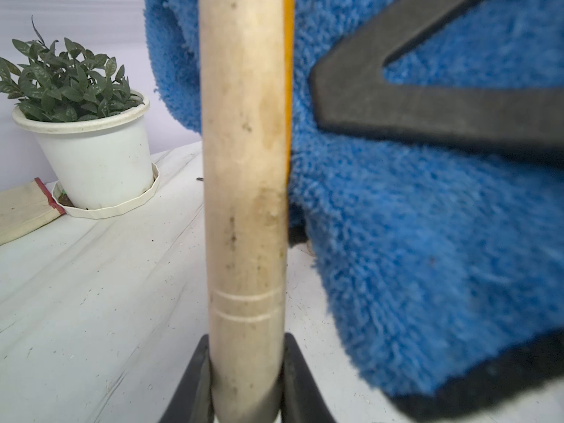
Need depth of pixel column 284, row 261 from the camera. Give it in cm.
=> It's about 6.8 centimeters away.
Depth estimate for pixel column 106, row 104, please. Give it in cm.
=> I'd say 29.5 centimeters.
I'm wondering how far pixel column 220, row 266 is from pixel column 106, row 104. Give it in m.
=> Roughly 0.349 meters in a straight line.
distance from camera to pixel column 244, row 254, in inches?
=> Somewhere near 2.3 inches.
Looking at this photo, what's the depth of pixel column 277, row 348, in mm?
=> 70 millimeters, roughly.
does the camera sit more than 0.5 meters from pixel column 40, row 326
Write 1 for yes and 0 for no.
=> 0
